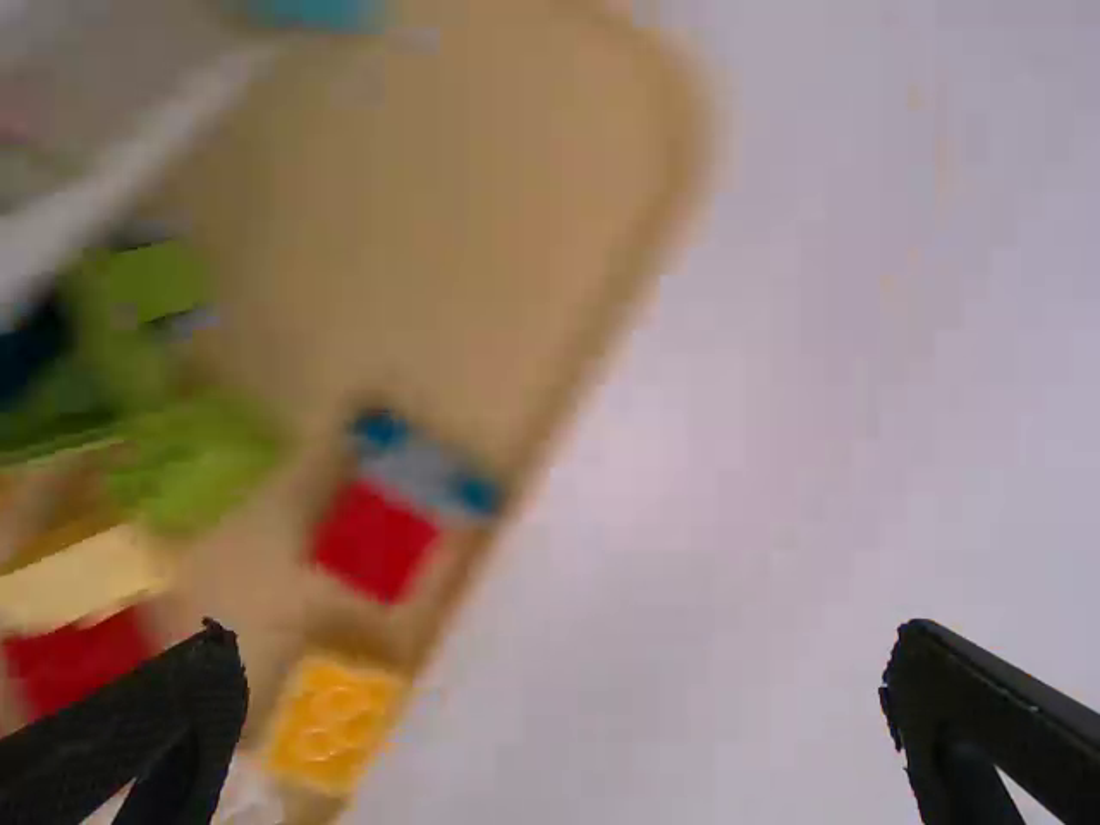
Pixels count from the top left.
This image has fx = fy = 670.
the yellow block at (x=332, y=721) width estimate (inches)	1.6
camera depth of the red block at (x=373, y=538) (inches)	8.3
